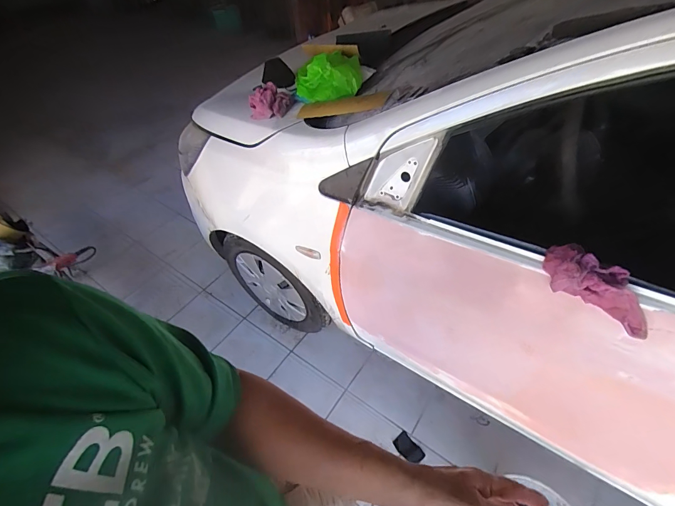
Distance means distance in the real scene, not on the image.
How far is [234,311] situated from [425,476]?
162.7cm

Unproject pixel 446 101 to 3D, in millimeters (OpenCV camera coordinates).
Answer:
(204, -283, 670)

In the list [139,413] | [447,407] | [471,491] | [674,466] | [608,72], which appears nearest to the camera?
[139,413]

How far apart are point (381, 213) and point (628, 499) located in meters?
1.328

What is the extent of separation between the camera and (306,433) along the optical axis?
0.403 metres

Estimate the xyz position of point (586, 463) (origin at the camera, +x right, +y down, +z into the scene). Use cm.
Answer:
(66.8, 56.3, 96.0)

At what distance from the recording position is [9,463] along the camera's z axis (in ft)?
0.527

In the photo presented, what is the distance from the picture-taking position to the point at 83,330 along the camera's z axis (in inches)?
8.14

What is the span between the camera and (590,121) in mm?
1013

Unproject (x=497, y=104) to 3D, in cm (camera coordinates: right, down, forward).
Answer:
(27.8, -25.7, 62.0)

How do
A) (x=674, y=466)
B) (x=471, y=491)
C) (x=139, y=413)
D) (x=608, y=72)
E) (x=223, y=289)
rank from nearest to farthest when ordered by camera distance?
(x=139, y=413)
(x=471, y=491)
(x=608, y=72)
(x=674, y=466)
(x=223, y=289)

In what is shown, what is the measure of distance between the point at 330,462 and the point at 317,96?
98.7cm

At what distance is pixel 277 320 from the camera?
69.28 inches

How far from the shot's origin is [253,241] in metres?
1.261

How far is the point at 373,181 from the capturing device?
857mm

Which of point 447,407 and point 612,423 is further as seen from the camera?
point 447,407

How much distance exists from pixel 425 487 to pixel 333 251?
2.338ft

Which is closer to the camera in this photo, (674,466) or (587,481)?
(674,466)

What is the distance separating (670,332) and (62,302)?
0.844 metres

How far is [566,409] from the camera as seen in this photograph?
2.826 feet

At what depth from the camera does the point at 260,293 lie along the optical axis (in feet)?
5.541

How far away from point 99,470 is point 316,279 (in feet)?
3.187

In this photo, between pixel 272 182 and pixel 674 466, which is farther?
pixel 272 182
